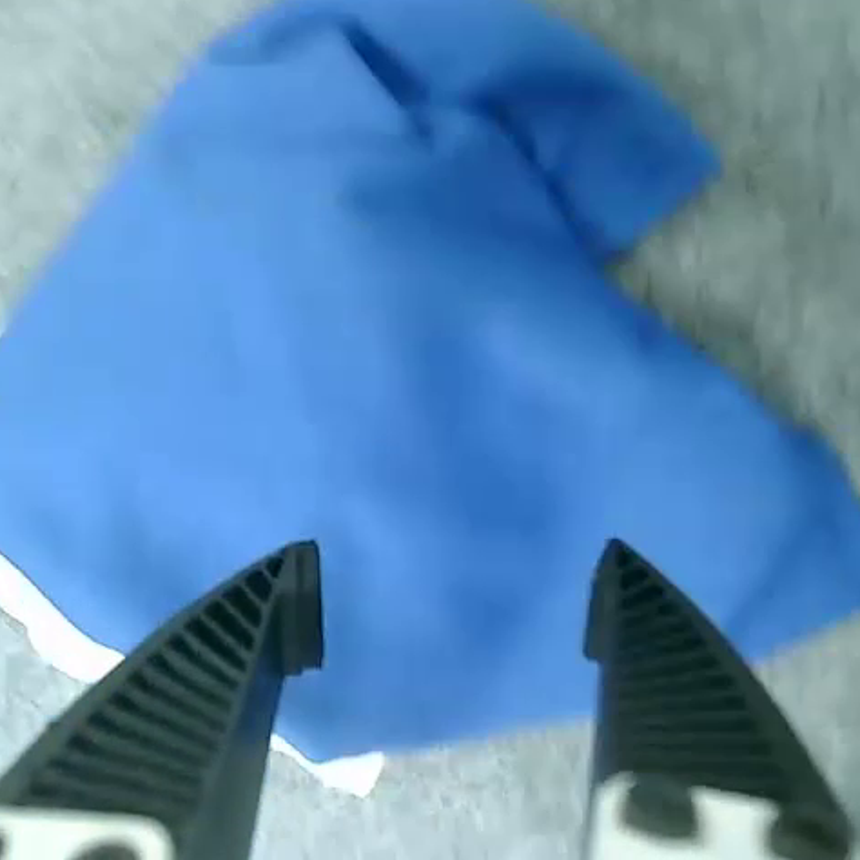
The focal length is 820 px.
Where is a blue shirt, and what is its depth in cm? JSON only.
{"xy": [390, 354], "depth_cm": 23.5}
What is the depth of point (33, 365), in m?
0.25
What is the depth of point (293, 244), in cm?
23.7
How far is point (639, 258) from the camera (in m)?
0.24
